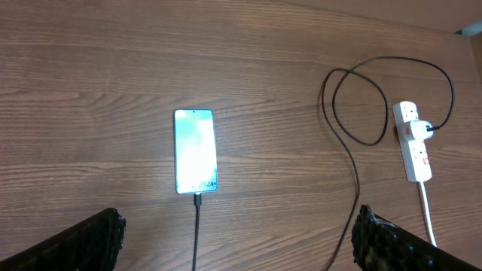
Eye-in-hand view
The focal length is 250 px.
Could you tell me how far to the left or right the phone near (194, 139) is from the fingers, in centimeters? Reply in plain English.
I'd say 8.9 cm left.
How far ahead of your fingertips is the phone near (194, 139), counting only the way the gripper faces, in centimeters? Reply in plain English.
Close to 34.2 cm.
